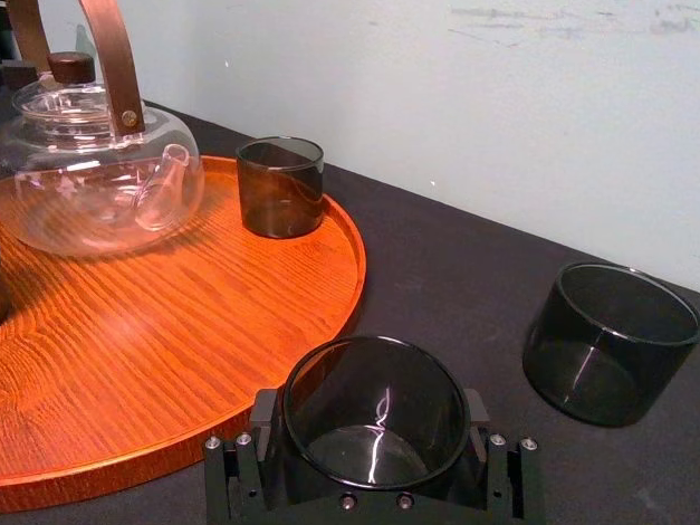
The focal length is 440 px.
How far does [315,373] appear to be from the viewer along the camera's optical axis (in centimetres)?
17.9

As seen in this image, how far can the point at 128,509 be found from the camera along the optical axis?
17.1cm

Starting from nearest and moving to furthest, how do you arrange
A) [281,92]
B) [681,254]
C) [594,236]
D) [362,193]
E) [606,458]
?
[606,458] < [681,254] < [594,236] < [362,193] < [281,92]

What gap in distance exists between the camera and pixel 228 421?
18.8cm

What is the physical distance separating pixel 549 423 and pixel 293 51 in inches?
17.21

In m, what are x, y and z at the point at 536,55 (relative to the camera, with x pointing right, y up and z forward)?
(0.146, 0.162, 0.343)

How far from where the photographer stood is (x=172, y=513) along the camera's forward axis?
170mm

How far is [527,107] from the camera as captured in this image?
362 millimetres

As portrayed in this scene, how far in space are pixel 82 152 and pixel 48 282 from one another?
8.6 cm

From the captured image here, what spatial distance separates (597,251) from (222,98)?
0.476 m

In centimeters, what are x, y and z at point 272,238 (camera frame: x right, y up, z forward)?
(-6.0, 1.9, 34.6)

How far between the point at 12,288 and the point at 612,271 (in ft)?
1.184

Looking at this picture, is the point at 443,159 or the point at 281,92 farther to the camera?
the point at 281,92

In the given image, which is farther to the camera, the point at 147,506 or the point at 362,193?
the point at 362,193

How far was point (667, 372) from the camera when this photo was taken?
7.88 inches

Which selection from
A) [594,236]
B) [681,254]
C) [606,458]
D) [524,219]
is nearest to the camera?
[606,458]

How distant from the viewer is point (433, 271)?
1.079 ft

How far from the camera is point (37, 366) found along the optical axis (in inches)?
8.85

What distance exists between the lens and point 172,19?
1.884 ft

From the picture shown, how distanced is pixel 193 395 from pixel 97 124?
0.183 meters

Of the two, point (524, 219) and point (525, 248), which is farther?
point (524, 219)

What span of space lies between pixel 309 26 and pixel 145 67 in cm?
32.7

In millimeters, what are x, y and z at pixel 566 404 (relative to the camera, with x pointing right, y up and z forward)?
(111, -73, 222)
